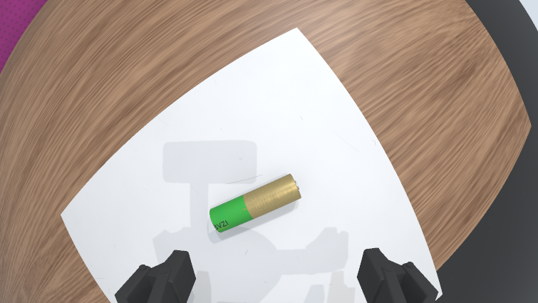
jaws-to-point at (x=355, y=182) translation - right: 0.07 m / up: 0.03 m / forward: 0.07 m
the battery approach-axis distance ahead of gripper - 0.04 m
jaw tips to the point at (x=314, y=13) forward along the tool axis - 0.11 m
